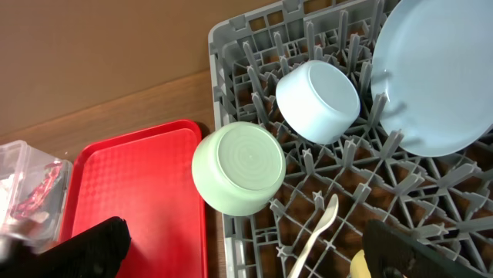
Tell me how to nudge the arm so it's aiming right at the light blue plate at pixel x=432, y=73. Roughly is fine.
22 cm right and 2 cm up in the end effector's frame.
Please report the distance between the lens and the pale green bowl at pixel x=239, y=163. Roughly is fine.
28 cm.
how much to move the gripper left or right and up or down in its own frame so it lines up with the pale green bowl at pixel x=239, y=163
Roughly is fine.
To center the pale green bowl at pixel x=239, y=163 on the tool axis, the gripper moves 1 cm left and 7 cm down.
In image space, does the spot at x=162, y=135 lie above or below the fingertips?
The spot at x=162, y=135 appears above the fingertips in the image.
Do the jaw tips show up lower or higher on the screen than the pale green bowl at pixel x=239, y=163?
The jaw tips are lower in the photo.
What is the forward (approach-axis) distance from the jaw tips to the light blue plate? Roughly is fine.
23 cm or so.
